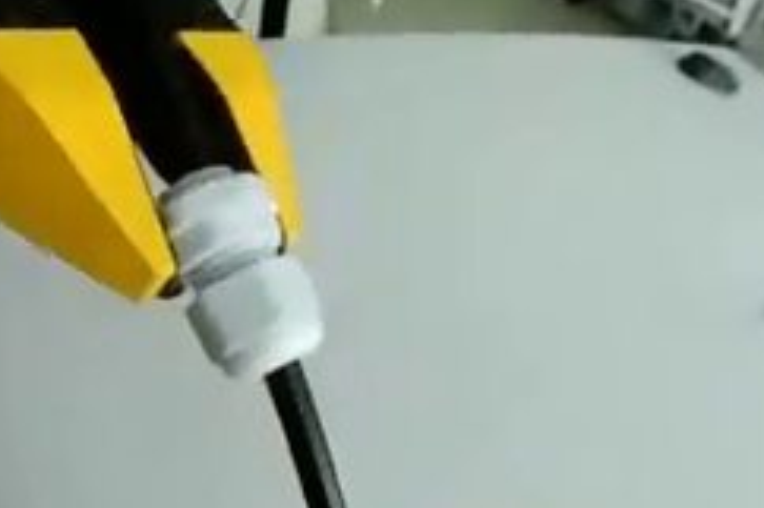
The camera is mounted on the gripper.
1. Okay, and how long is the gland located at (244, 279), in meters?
0.03 meters
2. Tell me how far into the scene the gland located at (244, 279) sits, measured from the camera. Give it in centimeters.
10 centimeters
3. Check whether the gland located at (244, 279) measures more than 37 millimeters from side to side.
no
